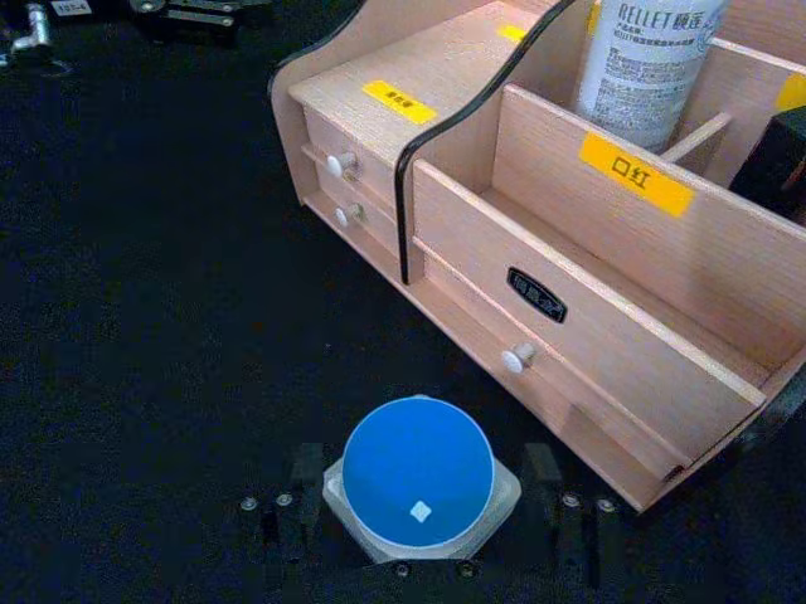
width of the blue lid in scene: 5.2 centimetres.
depth at the box: 18.1 centimetres.
the blue lid depth (from camera): 17.2 centimetres.
